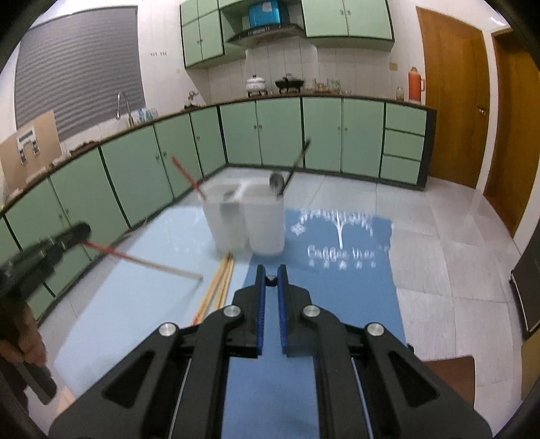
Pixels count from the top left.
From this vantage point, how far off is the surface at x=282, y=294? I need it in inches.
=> 3.7 inches, roughly.
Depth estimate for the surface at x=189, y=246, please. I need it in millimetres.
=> The camera is 431 millimetres from the surface at x=189, y=246.
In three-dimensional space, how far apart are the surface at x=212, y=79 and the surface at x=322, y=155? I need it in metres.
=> Estimated: 1.958 metres.
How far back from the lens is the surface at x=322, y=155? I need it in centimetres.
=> Close to 183.4 centimetres.
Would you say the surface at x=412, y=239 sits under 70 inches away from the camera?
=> Yes.
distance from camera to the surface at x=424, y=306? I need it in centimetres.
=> 71.3 centimetres.
